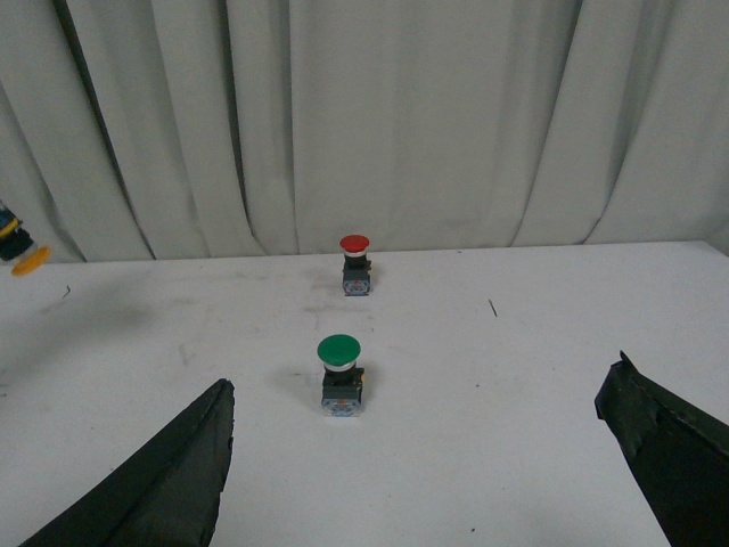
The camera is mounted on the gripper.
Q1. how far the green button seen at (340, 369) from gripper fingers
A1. 11.8 inches.

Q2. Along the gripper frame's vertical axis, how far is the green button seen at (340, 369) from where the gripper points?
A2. Down: 7.7 inches.

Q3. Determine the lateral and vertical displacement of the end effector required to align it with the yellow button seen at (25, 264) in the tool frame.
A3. Left: 12.6 inches, down: 4.9 inches.

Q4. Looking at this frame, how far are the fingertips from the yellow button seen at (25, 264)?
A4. 17.6 inches.

